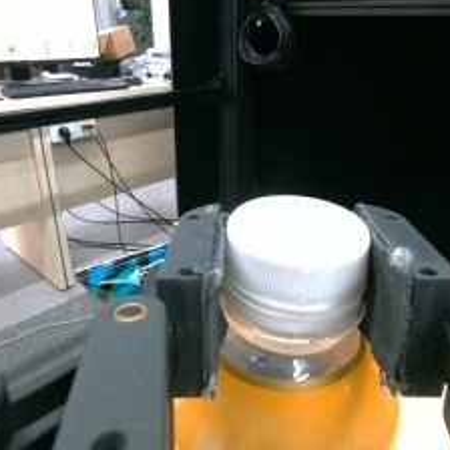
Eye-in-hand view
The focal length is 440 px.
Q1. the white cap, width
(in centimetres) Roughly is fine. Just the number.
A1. 3

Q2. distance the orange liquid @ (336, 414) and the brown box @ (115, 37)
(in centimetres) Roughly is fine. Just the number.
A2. 202

